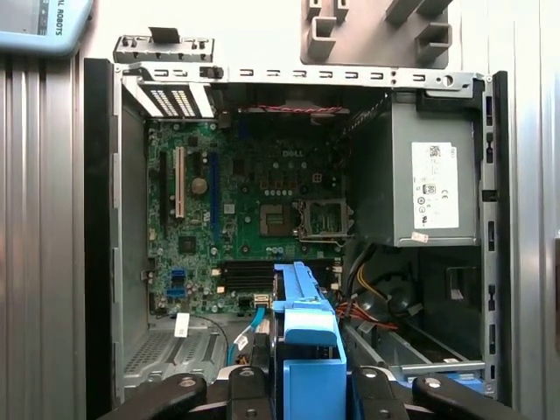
What's the grasp width for the white label near 434,159 in cm?
4.2

which of the white label near 434,159 and the motherboard near 246,194 does the camera see from farther away
motherboard

